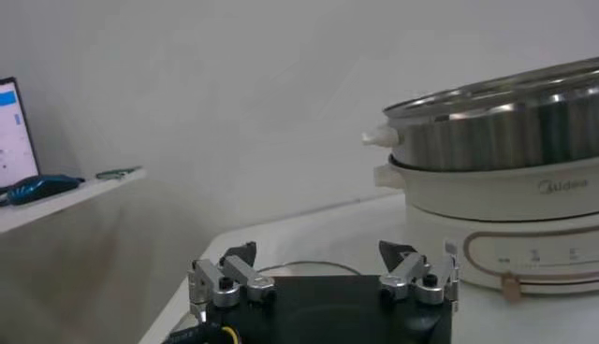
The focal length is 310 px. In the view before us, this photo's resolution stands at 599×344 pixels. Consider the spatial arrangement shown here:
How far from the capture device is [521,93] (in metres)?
0.274

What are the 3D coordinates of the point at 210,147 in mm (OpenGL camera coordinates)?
(-225, 67, -749)

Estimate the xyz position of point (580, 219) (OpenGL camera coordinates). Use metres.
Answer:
(0.259, -0.041, -0.283)

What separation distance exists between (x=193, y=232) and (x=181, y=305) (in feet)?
1.078

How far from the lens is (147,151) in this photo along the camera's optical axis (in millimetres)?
762

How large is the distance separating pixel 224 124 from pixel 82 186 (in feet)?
1.026

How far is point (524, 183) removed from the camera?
29.0 cm

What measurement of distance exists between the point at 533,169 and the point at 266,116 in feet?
1.807

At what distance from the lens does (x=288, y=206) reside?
2.523 feet

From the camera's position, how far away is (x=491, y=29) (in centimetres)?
64.6

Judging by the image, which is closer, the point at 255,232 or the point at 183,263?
the point at 255,232

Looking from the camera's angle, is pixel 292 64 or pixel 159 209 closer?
pixel 292 64

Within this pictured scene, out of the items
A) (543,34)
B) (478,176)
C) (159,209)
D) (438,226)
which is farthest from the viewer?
(159,209)

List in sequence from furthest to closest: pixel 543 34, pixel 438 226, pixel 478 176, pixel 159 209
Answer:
pixel 159 209, pixel 543 34, pixel 438 226, pixel 478 176

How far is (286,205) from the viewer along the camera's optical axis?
769mm

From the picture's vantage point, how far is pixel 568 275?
0.294 metres

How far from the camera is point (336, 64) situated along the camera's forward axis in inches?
27.06

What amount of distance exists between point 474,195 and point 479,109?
0.090m

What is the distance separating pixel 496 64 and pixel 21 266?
1.323m

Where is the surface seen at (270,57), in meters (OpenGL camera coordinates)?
(-0.071, 0.265, -0.694)

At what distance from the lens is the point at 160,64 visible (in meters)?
0.715

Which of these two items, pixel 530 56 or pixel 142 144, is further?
pixel 142 144

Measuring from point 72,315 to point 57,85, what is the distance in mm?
643
